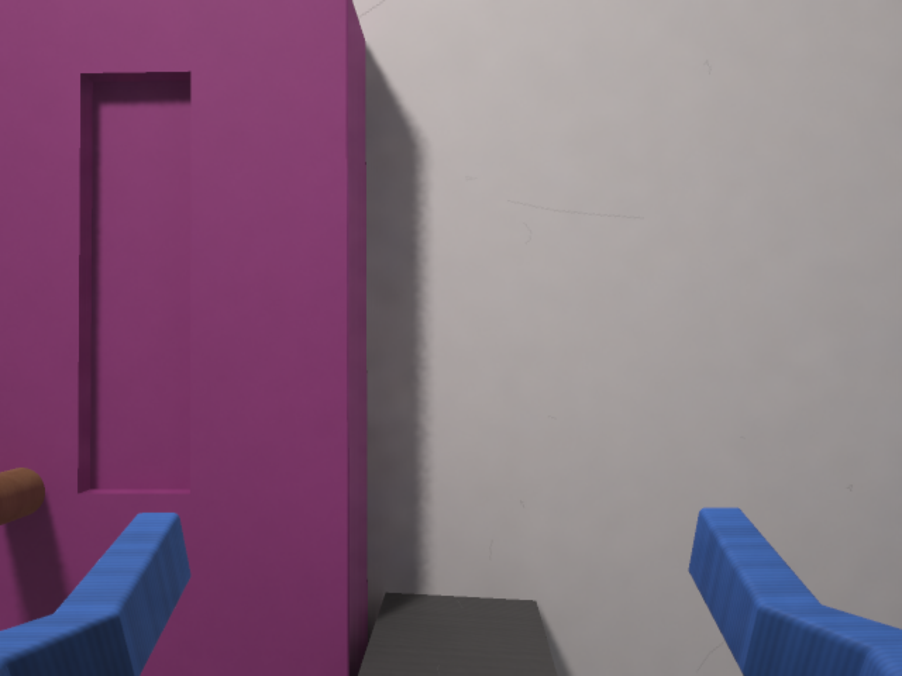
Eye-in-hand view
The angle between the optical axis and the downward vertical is 2 deg.
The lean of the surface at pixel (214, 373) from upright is 90 deg.
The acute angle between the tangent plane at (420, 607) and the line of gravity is 0 deg.
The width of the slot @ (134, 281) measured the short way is 1.3 in.
